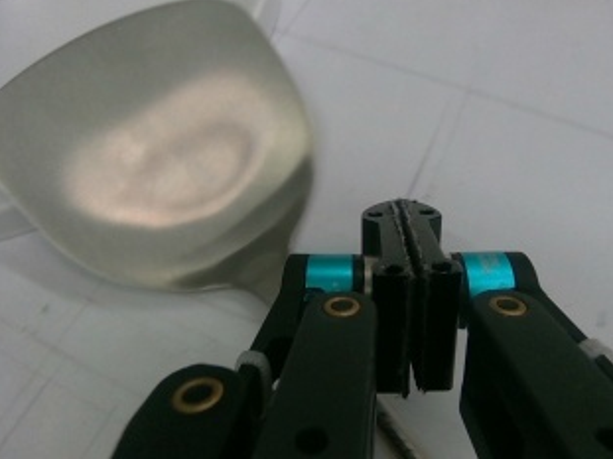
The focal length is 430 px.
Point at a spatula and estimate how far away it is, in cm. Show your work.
Position in the image: (148, 150)
Edges: (56, 247), (297, 87)
Span in pixels = √((297 − 56)² + (247 − 87)²) = 289 px
True span ≈ 8.7 cm
Depth = focal length × true span ÷ span in pixels = 430 × 8.7 ÷ 289 = 12.9 cm
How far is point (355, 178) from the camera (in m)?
0.13
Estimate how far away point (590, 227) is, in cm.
12.3
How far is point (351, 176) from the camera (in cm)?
13.1
